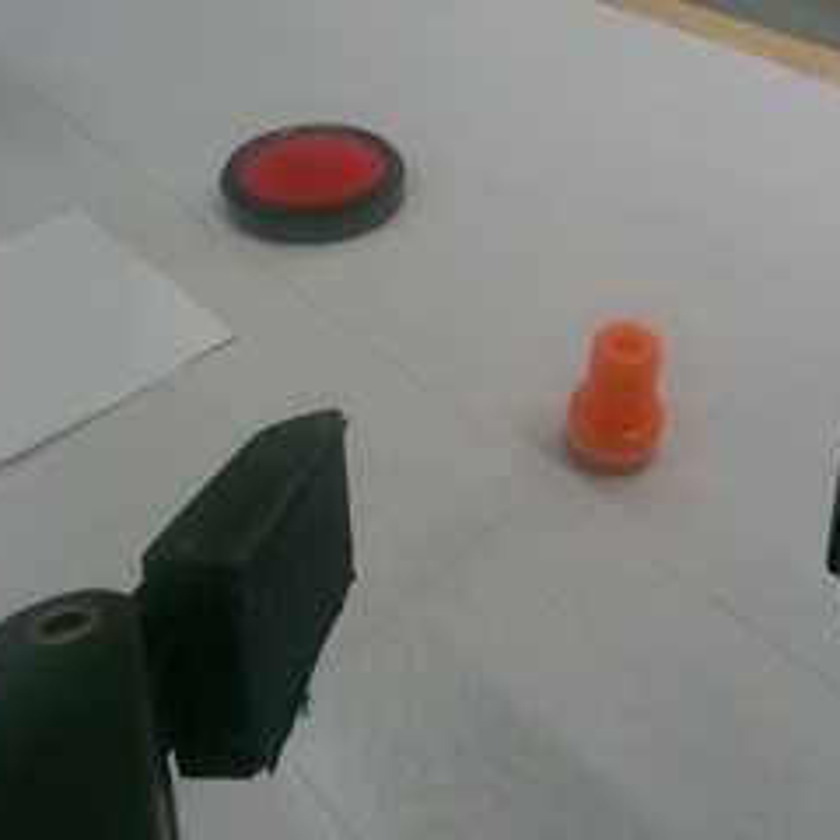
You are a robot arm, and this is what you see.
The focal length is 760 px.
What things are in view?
In view are a round red button with a dark rim, an orange peg-like object, a white sheet of paper, dark gripper fingers and a pale-covered table.
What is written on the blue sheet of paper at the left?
The paper is white, with no visible writing.
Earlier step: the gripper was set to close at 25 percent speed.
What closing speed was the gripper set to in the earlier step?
The gripper was set to close at 25 percent speed.
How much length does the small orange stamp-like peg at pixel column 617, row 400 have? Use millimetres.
41
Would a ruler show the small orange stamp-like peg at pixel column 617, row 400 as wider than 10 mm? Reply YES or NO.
YES.
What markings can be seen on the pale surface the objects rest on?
The pale surface has thin, faint straight lines running across it.
